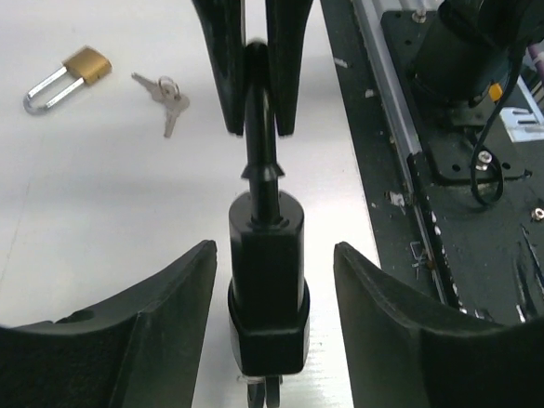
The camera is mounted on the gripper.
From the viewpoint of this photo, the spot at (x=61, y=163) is 26.8 centimeters away.
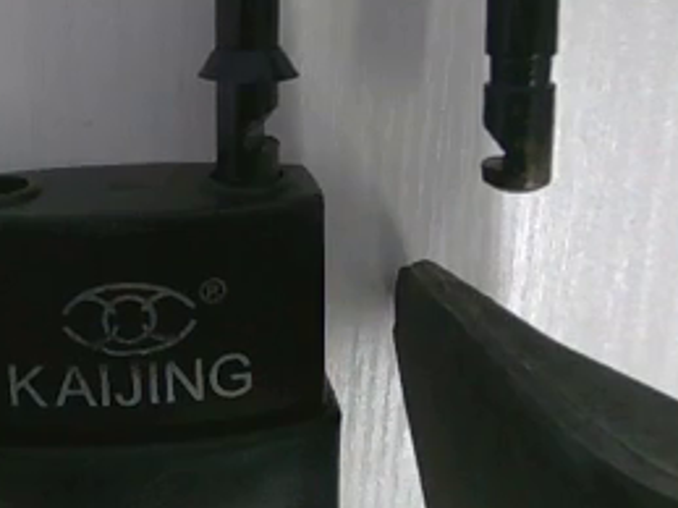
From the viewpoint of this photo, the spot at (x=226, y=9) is 12.6 centimeters away.
